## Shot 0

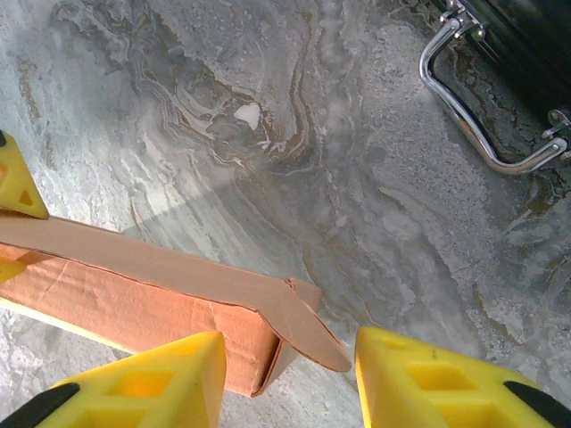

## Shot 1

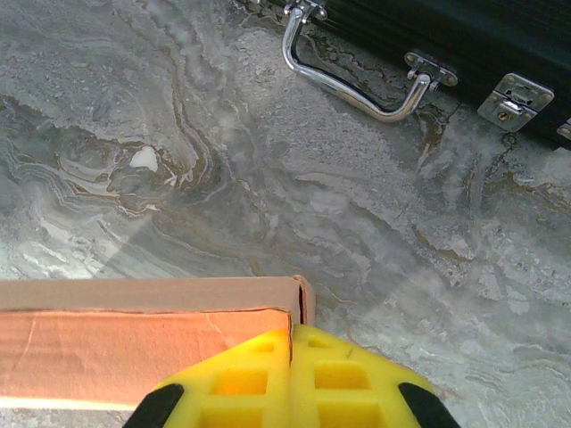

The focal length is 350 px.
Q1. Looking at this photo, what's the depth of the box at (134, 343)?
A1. That's 112 mm.

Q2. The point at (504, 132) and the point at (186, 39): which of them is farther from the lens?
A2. the point at (186, 39)

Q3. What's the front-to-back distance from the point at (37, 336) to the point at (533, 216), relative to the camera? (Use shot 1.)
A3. by 97 mm

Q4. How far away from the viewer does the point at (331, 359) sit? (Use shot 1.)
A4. It's roughly 72 mm from the lens.

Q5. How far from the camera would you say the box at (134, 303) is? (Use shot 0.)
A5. 131 mm.

